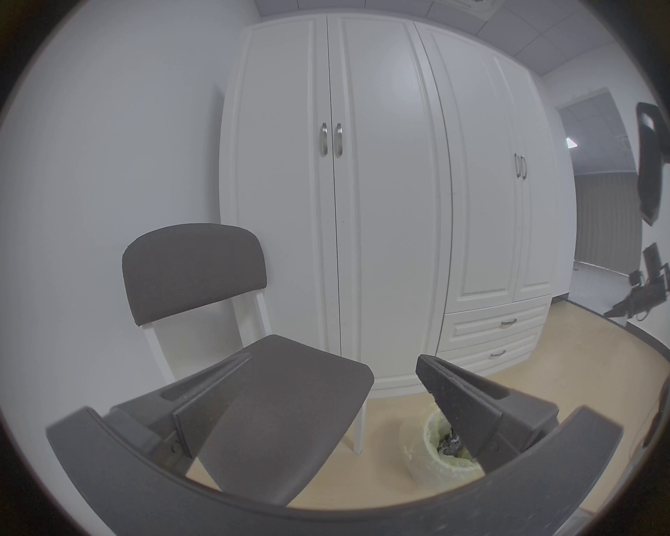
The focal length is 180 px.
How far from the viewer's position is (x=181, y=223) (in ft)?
1.823

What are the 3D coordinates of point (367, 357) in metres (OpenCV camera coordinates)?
(0.129, 0.344, 0.658)

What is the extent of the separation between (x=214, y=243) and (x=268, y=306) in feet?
0.951

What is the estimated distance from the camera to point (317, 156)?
19.73 inches

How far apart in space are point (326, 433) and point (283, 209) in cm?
57.1

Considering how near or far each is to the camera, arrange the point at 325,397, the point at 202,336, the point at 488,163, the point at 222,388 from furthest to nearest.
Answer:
the point at 202,336, the point at 488,163, the point at 325,397, the point at 222,388

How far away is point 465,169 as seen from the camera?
1.634 ft

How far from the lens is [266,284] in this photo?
0.563 metres

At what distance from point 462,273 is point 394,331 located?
0.331 meters

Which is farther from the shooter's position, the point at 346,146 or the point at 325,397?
the point at 346,146

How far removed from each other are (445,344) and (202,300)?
856 mm

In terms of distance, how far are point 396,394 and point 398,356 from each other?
256mm

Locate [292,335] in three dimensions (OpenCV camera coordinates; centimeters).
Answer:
(-15.8, 24.6, 63.5)

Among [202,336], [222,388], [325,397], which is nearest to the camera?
[222,388]

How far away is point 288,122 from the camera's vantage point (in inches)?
18.63

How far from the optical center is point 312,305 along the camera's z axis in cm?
60.6

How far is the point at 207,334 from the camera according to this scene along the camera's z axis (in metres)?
0.683

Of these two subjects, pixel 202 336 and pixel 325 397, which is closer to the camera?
pixel 325 397

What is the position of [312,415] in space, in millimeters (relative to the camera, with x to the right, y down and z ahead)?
(-41, 270, 276)

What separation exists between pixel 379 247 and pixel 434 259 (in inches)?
8.08

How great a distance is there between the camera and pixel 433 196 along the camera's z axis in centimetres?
52.4

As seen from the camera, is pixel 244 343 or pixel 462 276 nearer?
pixel 462 276

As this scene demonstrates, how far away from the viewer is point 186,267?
345 mm
